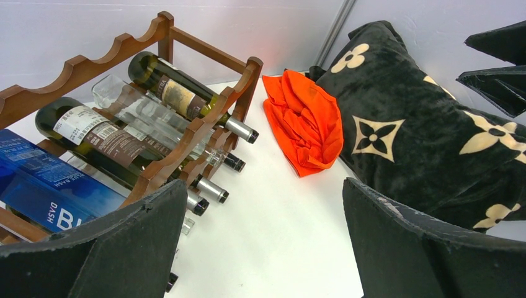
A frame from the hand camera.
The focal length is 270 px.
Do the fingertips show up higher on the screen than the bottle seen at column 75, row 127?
no
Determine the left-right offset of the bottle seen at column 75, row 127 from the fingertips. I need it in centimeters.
left: 28.2 centimeters
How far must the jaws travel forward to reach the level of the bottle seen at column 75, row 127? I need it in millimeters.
around 198 millimeters
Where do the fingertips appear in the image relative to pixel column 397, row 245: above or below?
above
